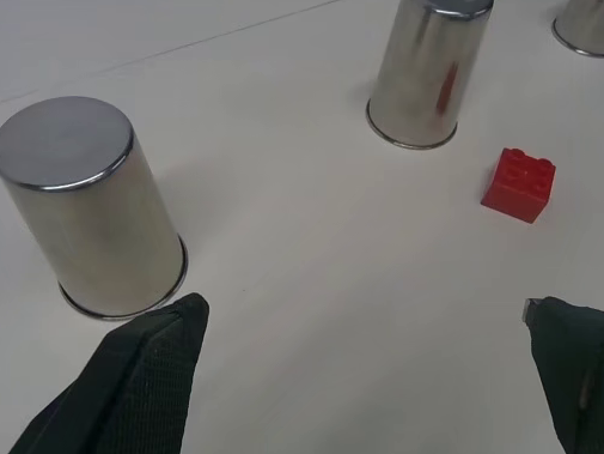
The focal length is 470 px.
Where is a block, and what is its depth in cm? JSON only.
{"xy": [518, 182], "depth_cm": 25.8}
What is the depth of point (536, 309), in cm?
9.4
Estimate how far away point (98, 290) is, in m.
0.209
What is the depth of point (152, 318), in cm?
8.6
